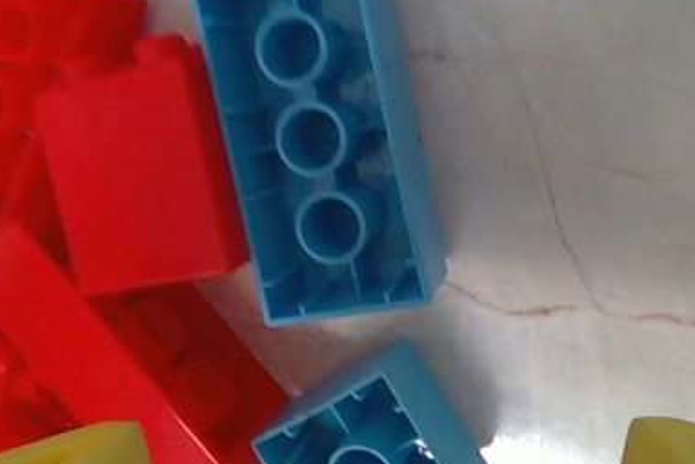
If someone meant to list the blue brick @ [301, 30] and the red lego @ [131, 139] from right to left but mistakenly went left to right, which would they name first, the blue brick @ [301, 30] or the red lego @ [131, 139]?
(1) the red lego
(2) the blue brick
(1)
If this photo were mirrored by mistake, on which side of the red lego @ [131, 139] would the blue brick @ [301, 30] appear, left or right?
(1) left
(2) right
(1)
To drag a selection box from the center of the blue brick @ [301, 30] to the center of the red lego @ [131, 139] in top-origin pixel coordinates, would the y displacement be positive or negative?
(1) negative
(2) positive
(2)
